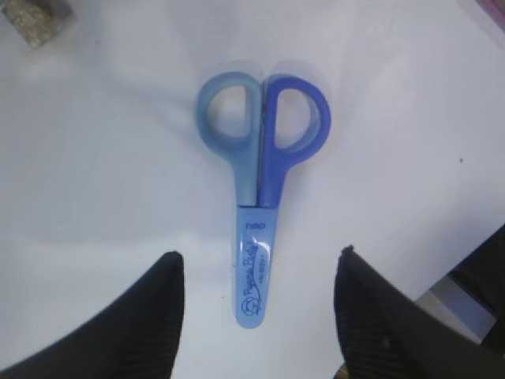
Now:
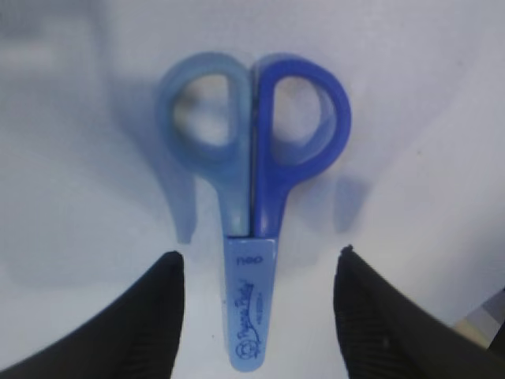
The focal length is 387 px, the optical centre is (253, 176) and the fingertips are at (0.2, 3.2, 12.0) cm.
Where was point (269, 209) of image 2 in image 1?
[272, 185]
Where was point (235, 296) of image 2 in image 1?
[243, 256]
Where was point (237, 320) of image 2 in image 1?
[243, 278]
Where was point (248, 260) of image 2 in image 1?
[255, 225]
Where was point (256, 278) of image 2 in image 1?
[260, 241]
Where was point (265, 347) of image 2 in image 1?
[265, 305]
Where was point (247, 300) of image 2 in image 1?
[252, 261]
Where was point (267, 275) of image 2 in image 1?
[268, 239]
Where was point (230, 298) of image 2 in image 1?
[238, 260]
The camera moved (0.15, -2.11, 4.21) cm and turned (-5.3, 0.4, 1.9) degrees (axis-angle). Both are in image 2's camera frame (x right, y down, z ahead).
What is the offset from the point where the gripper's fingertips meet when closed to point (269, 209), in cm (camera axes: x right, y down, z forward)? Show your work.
Match in image 1: (272, 185)
Lens distortion: small
Corrected for the turn = (272, 185) rotated by (5.3, -0.4, -1.9) degrees = (269, 149)
Disparity in y = 149 - 209 = -60 px
Pixels from centre = 149 - 176 = -27 px
Depth = (focal length · move down - pixels from centre · move ahead) / disparity = (387 · (-2.11) - (-27) · 4.21) / (-60) = (-816.57 - (-113.67)) / (-60) = -702.9 / (-60) = 11.7 cm
Right of the camera = (x - centre x) · depth / focal length = (269 - 253) · 11.7 / 387 = 0.5 cm
Down from the camera = (y - centre y) · depth / focal length = (209 - 176) · 11.7 / 387 = 1.0 cm
From the fingertips = (right, down, depth) - fingertips = (0.5, 1.0, 11.7) - (0.2, 3.2, 12.0) = (0.3, -2.2, -0.3) cm
Is that point where the fingertips would close? no
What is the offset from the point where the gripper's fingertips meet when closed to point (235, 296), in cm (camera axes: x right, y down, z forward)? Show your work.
Match in image 1: (243, 256)
Lens distortion: small
Corrected for the turn = (243, 256) rotated by (5.3, -0.4, -1.9) degrees = (242, 220)
Disparity in y = 220 - 296 = -76 px
Pixels from centre = 220 - 176 = 44 px
Depth = (focal length · move down - pixels from centre · move ahead) / disparity = (387 · (-2.11) - 44 · 4.21) / (-76) = (-816.57 - 185.24) / (-76) = -1001.81 / (-76) = 13.2 cm
Right of the camera = (x - centre x) · depth / focal length = (235 - 253) · 13.2 / 387 = -0.6 cm
Down from the camera = (y - centre y) · depth / focal length = (296 - 176) · 13.2 / 387 = 4.1 cm
From the fingertips = (right, down, depth) - fingertips = (-0.6, 4.1, 13.2) - (0.2, 3.2, 12.0) = (-0.8, 0.9, 1.2) cm
Is that point where the fingertips would close? maybe
